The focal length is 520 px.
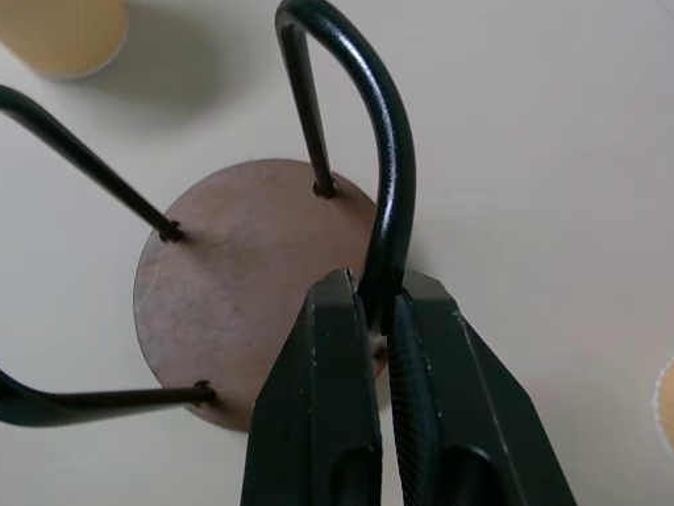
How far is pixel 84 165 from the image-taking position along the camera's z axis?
12.7 centimetres

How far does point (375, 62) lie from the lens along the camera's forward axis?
87 millimetres

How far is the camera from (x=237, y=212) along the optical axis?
0.597ft

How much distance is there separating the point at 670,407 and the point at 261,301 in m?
0.17

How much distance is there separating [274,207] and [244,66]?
103mm

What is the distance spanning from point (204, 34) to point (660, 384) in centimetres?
26.0

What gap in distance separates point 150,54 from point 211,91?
1.49 inches

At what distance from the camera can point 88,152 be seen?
0.13m

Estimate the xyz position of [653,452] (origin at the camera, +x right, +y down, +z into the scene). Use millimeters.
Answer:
(128, 81, 220)

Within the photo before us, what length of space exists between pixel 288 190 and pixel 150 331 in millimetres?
68

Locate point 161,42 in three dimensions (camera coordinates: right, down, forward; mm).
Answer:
(-87, -103, 248)

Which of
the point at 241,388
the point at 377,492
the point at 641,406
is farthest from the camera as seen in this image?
the point at 641,406

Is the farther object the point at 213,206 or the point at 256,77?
the point at 256,77

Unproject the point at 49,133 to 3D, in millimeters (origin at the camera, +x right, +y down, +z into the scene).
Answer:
(-65, -27, 113)

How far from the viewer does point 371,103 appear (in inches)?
3.42

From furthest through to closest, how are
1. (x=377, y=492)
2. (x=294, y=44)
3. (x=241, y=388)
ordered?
(x=241, y=388)
(x=294, y=44)
(x=377, y=492)

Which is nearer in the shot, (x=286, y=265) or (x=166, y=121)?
(x=286, y=265)

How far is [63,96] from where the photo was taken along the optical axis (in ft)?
0.79

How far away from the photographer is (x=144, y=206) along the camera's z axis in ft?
0.49

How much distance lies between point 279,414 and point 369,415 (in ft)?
0.04

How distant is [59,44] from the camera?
213mm

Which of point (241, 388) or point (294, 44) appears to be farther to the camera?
point (241, 388)

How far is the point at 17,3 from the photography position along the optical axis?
0.607 feet
